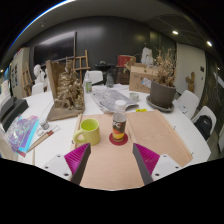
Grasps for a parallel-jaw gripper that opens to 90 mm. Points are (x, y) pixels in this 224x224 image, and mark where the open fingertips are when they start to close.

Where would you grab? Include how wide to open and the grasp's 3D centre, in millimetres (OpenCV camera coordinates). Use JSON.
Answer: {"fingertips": [[111, 110], [128, 111]], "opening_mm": 62, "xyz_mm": [28, -1, 318]}

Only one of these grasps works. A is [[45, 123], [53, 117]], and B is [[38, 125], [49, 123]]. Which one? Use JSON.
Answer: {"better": "B", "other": "finger_hits_object"}

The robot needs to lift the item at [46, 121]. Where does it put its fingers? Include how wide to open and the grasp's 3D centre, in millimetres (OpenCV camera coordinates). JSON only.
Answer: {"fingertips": [[39, 126], [48, 120]], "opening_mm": 80, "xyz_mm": [-422, 75, 407]}

